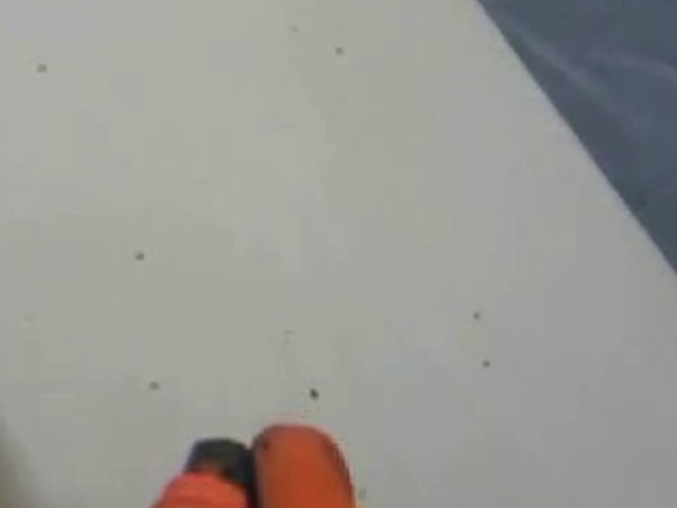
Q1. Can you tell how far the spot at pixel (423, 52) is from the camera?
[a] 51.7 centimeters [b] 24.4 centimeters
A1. b

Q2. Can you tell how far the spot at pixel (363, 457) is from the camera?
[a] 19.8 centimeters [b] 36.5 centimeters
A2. a

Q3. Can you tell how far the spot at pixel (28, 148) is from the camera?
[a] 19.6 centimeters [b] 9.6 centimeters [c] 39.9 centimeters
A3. a

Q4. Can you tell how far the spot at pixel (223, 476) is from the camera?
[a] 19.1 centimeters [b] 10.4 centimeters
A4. b

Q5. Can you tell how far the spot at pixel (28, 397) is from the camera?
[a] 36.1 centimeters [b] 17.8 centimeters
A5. b

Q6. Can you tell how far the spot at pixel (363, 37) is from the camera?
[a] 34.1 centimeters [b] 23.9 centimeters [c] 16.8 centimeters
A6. b

